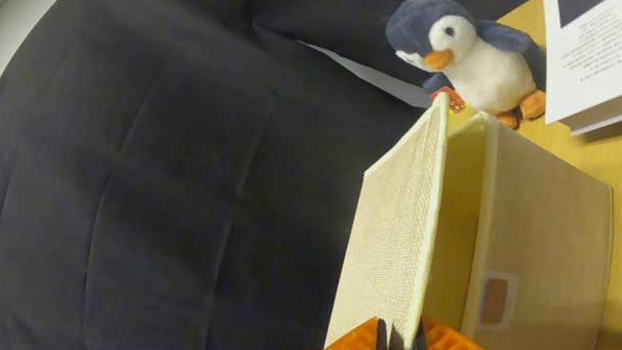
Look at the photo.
Question: Looking at this photo, what's the depth of the surface at (527,135) (millimetres)?
Answer: 368 millimeters

Question: Depth estimate for the surface at (269,340), please. (Unit: millimetres)
Answer: 880 millimeters

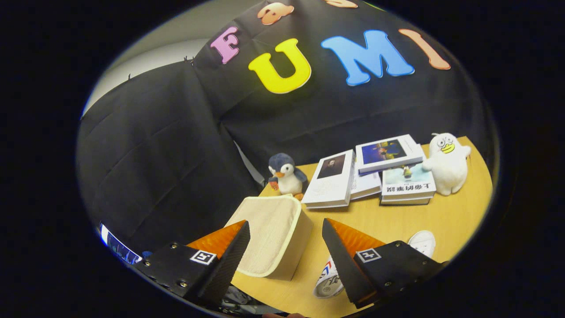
Question: Looking at this photo, what's the depth of the penguin plush at (286,175) (millimetres)?
Answer: 558 millimeters

Question: Depth estimate for the beige fabric storage box at (274,234), please. (Unit: millimetres)
Answer: 300 millimeters

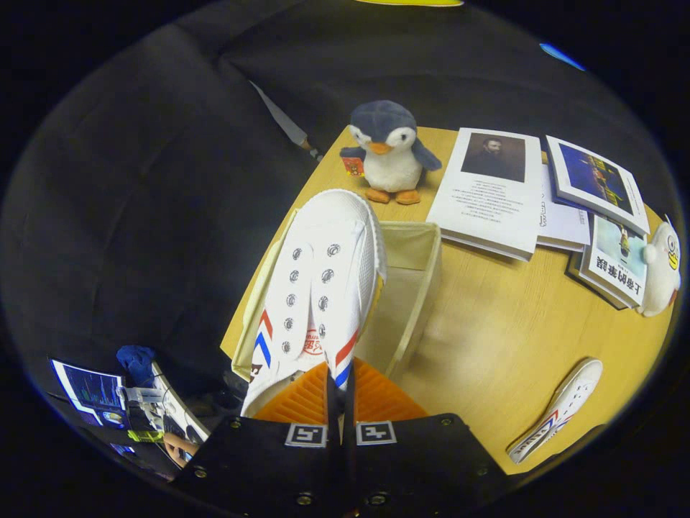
Question: Looking at this photo, what's the depth of the wooden table at (499,338) (millimetres)?
Answer: 287 millimeters

Question: Depth estimate for the white canvas shoe at (319,288), please. (Unit: millimetres)
Answer: 140 millimeters

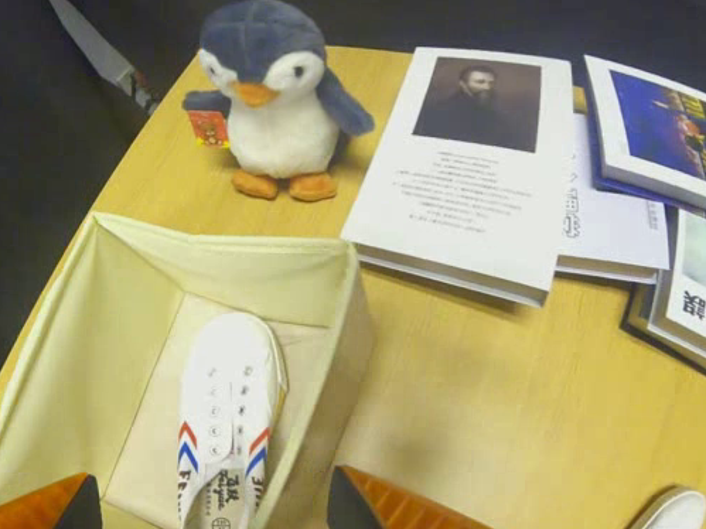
Question: Looking at this photo, what's the depth of the surface at (358,231) (millimetres)?
Answer: 368 millimeters

Question: Depth estimate for the table at (512,393), please. (Unit: millimetres)
Answer: 359 millimeters

